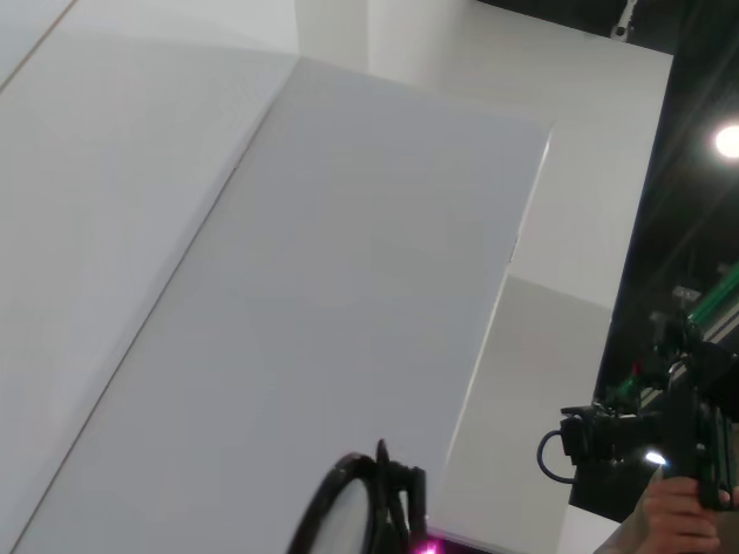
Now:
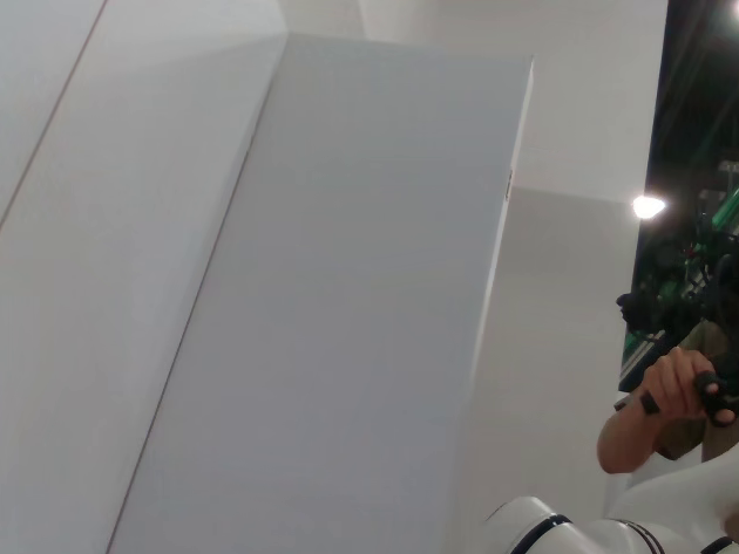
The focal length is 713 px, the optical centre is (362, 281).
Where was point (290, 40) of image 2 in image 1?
[300, 63]
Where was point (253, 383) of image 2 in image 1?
[198, 422]
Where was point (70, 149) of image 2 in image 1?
[41, 103]
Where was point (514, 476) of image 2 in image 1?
out of view
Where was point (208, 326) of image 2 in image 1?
[156, 348]
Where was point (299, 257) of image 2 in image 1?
[275, 288]
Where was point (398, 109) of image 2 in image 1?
[405, 151]
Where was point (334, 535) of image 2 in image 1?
out of view
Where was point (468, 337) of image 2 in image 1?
[451, 407]
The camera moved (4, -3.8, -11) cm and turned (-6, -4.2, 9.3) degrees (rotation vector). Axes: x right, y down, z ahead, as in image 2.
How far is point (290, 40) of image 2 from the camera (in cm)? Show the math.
Same point in image 1: (300, 63)
Lens distortion: small
Corrected for the turn = (300, 63) rotated by (6, 4.2, -9.3) degrees = (309, -11)
Parallax in y = -11 - 40 = -51 px
Pixels from centre = -11 - 281 = -292 px
Depth = (focal length * move down - pixels from centre * move ahead) / parallax = (713 * (-3.8) - (-292) * (-11)) / (-51) = (-2709.4 - 3212) / (-51) = -5921.4 / (-51) = 116.1 cm
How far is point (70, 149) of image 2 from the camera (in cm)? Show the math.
Same point in image 1: (41, 103)
Lens distortion: small
Corrected for the turn = (41, 103) rotated by (6, 4.2, -9.3) degrees = (64, 79)
Parallax in y = 79 - 149 = -70 px
Pixels from centre = 79 - 281 = -202 px
Depth = (focal length * move down - pixels from centre * move ahead) / parallax = (713 * (-3.8) - (-202) * (-11)) / (-70) = (-2709.4 - 2222) / (-70) = -4931.4 / (-70) = 70.4 cm
